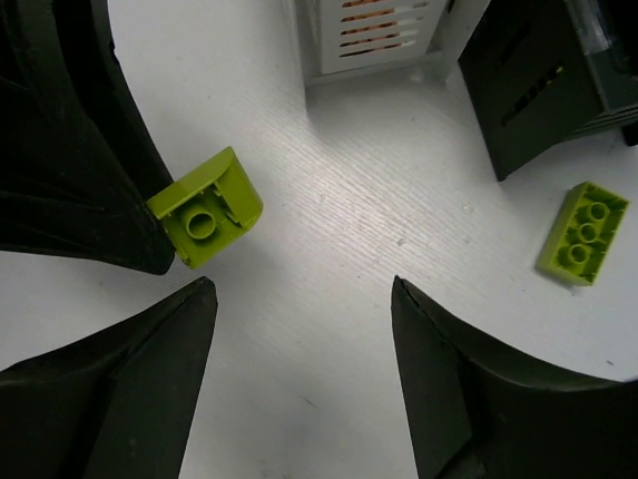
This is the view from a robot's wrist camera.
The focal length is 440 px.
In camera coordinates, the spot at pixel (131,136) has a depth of 18.3 cm.
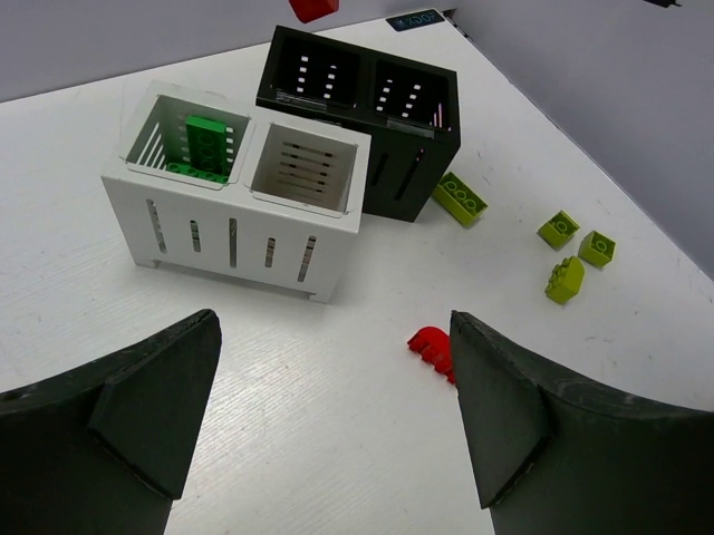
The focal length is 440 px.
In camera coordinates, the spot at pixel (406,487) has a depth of 37.7 cm.
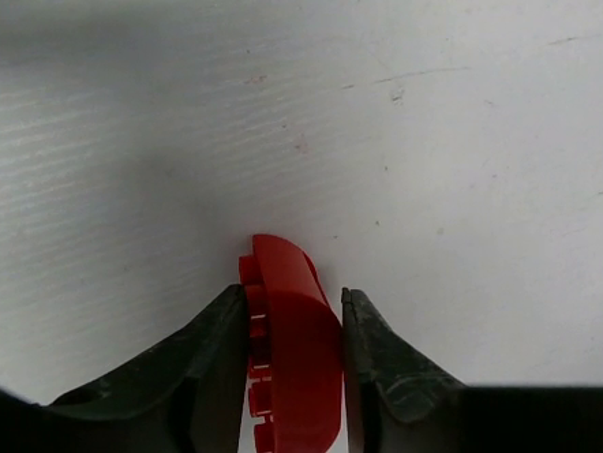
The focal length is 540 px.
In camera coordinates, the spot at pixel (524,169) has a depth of 17.6 cm.
